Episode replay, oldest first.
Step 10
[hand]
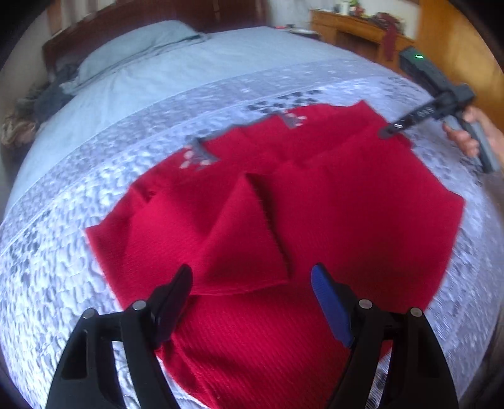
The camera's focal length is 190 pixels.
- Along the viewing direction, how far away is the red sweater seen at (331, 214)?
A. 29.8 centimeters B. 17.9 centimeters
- B
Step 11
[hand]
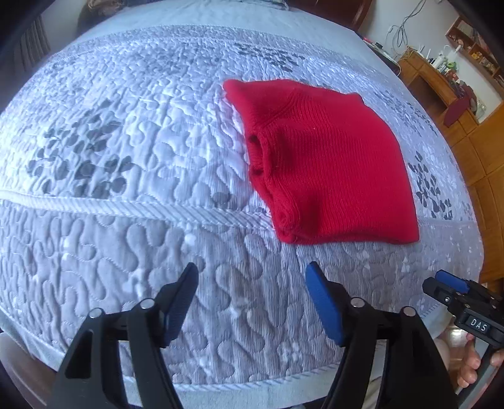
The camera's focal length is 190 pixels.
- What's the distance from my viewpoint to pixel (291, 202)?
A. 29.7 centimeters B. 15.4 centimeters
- B
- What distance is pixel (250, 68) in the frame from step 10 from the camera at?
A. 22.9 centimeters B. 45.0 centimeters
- B
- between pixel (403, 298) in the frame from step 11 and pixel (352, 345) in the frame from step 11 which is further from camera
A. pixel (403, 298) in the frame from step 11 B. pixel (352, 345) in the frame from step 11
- A
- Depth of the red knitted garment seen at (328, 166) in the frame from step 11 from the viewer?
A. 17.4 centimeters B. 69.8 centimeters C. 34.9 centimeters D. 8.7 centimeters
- A
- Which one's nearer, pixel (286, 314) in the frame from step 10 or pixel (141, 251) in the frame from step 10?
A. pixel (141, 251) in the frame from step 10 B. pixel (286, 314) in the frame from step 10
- B
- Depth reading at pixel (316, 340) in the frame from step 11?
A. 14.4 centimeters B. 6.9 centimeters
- A
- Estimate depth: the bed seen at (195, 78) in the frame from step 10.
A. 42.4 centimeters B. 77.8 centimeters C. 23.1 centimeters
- A
